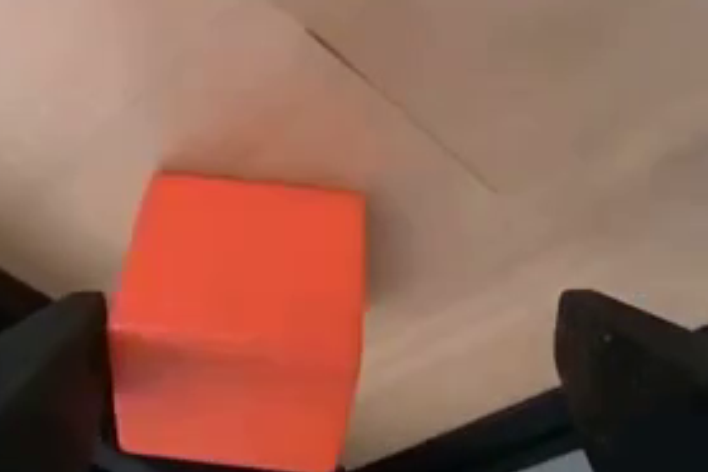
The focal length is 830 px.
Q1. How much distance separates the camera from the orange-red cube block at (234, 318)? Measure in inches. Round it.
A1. 4

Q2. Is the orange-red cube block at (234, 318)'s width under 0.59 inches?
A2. no

